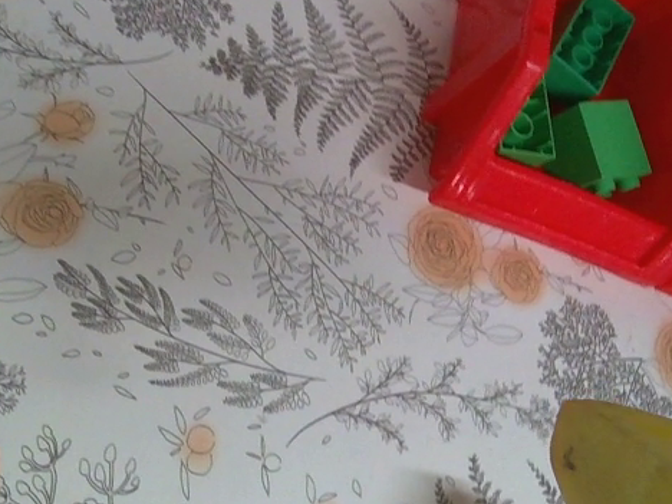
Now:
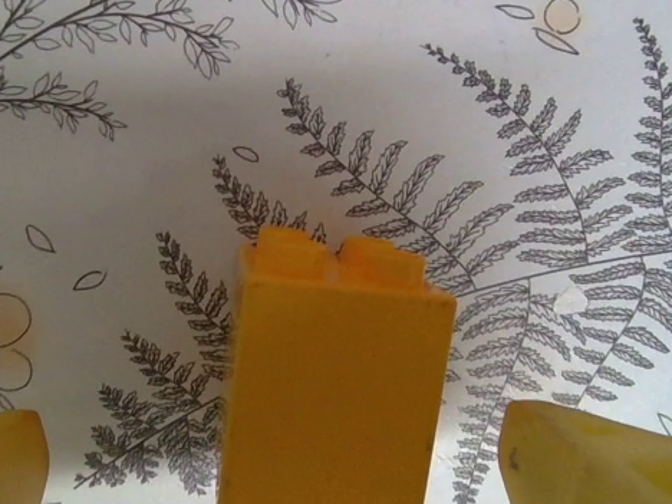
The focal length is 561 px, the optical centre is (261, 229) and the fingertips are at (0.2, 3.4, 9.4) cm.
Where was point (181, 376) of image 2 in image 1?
out of view
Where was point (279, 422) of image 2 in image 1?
out of view
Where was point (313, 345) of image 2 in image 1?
out of view
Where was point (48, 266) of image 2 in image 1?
[355, 502]
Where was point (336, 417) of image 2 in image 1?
out of view
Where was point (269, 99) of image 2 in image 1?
[465, 460]
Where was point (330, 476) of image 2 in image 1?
out of view
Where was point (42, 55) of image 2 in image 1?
[385, 405]
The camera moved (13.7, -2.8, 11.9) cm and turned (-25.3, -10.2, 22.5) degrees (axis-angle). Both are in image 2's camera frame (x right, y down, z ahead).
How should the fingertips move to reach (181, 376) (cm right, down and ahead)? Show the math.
Match in image 1: out of view, so can't triangulate
Estimated depth ~ 11.2 cm
Right of the camera = (x - centre x) * depth / focal length = (181 - 261) * 11.2 / 561 = -1.6 cm
Down from the camera = (y - centre y) * depth / focal length = (376 - 229) * 11.2 / 561 = 2.9 cm
Offset = (right, down, depth) - fingertips = (-1.6, 2.9, 11.2) - (0.2, 3.4, 9.4) = (-1.8, -0.5, 1.8) cm
If I closed now, would that point be between the fingertips? no
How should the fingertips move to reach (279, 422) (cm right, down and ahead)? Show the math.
Match in image 1: out of view, so can't triangulate
Estimated depth ~ 8.9 cm
Right of the camera = (x - centre x) * depth / focal length = (279 - 261) * 8.9 / 561 = 0.3 cm
Down from the camera = (y - centre y) * depth / focal length = (422 - 229) * 8.9 / 561 = 3.1 cm
Offset = (right, down, depth) - fingertips = (0.3, 3.1, 8.9) - (0.2, 3.4, 9.4) = (0.1, -0.3, -0.5) cm
If I closed now, would that point be between the fingertips? yes
